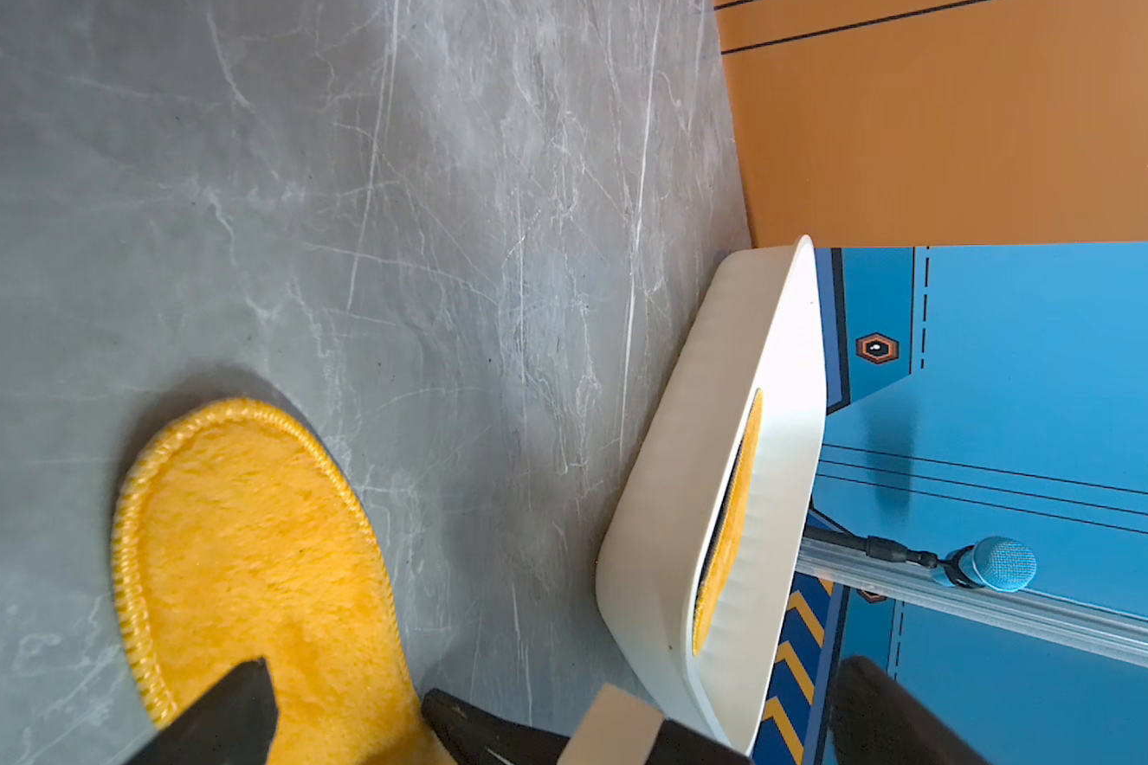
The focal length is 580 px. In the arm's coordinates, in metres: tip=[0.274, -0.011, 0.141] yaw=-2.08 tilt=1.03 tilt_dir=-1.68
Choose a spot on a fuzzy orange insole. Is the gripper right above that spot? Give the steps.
Fuzzy orange insole: pixel (249, 568)
Where the gripper would land: (186, 523)
Gap right in the image ≈ 0.017 m
Gap up in the image ≈ -0.019 m
Image right, in the arm's axes = (cos(yaw), sin(yaw)) = (cos(-2.08), sin(-2.08)) = (-0.487, -0.873)
Image up, in the arm's axes = (-sin(yaw), cos(yaw)) = (0.873, -0.487)
Move = gap right × image right + gap up × image up = 0.017 × (-0.487, -0.873) + (-0.019) × (0.873, -0.487) = (-0.025, -0.006) m
Target = tip + move = (0.274, -0.011) + (-0.025, -0.006) = (0.249, -0.017) m
Length of the move = √((-0.025)² + (-0.006)²) = 0.026 m
Lined up (within 0.02 m)? 0.026 ≥ 0.02, so no
